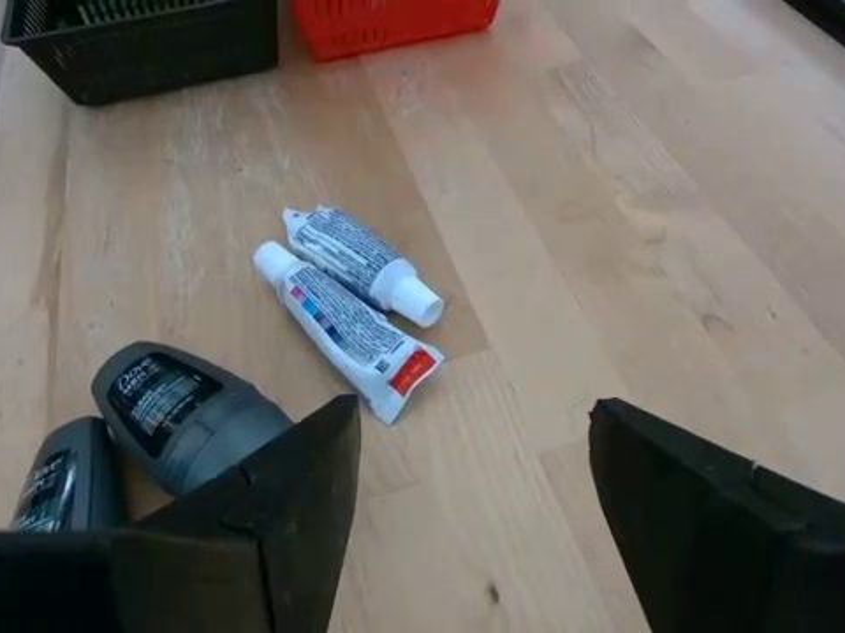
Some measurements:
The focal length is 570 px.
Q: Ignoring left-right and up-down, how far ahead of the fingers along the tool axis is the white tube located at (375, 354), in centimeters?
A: Approx. 11.6 centimeters
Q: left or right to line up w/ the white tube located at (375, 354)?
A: Left
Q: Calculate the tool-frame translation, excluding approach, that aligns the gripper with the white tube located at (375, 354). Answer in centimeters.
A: 2.8 centimeters to the left, then 3.8 centimeters down
